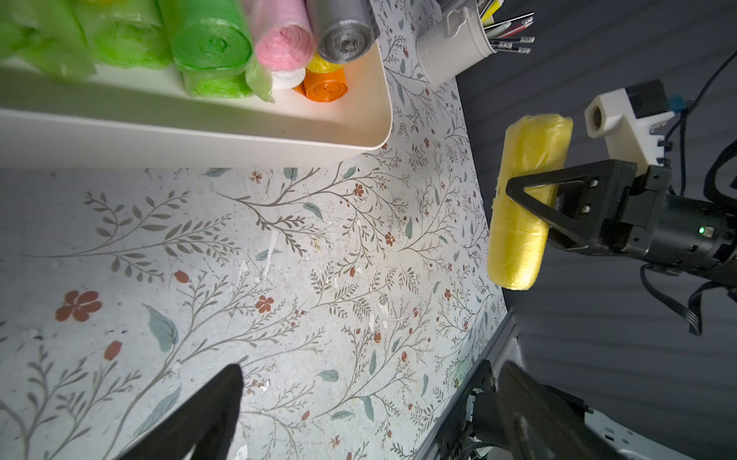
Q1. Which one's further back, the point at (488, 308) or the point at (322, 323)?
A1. Farther: the point at (488, 308)

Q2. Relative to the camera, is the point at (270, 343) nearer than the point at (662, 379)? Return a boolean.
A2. True

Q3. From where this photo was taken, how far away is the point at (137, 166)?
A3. 159 mm or so.

